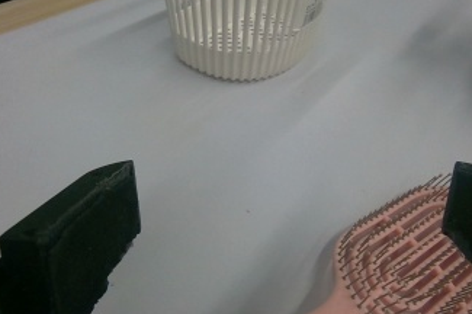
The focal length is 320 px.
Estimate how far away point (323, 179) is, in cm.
22.4
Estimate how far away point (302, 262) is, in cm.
18.4
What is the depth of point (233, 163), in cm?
22.4
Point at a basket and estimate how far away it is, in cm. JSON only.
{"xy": [246, 21], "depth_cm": 22.7}
